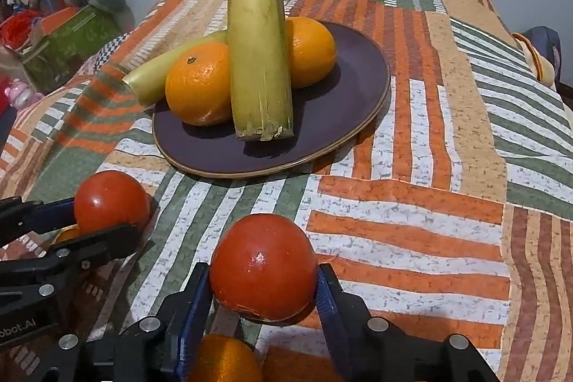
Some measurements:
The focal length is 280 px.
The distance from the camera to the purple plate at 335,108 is 17.8 centimeters.
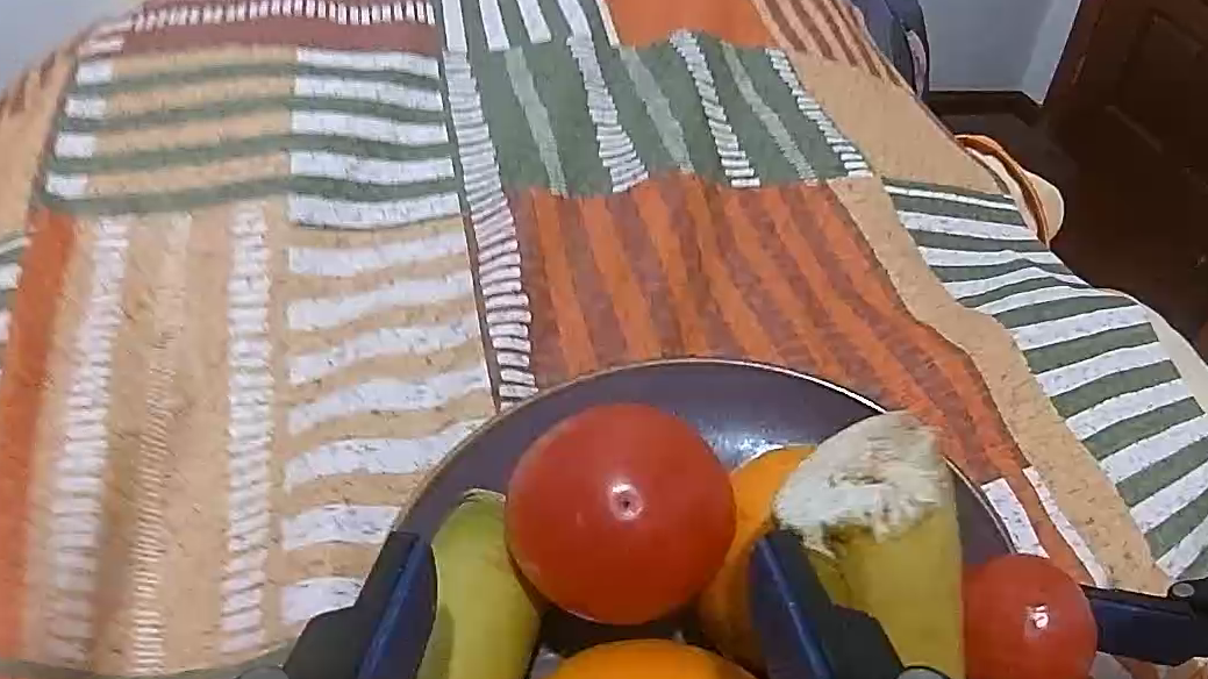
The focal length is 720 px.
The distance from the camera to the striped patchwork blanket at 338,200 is 29.0 centimeters.
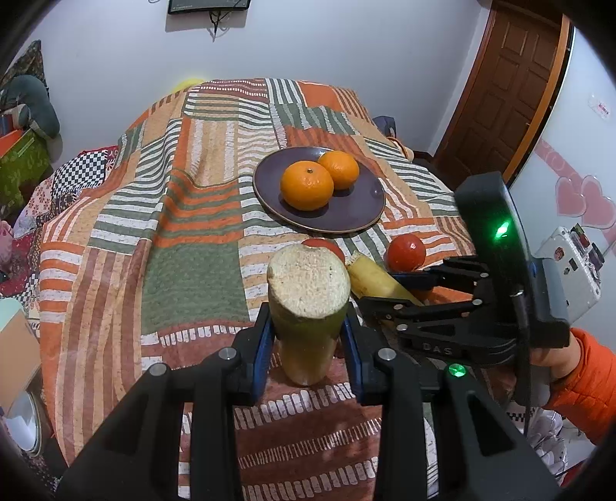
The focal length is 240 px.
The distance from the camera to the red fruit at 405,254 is 24.4 centimeters.
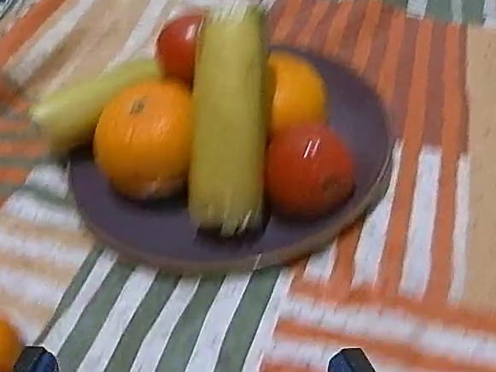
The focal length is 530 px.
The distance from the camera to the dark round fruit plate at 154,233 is 28.1 centimeters.
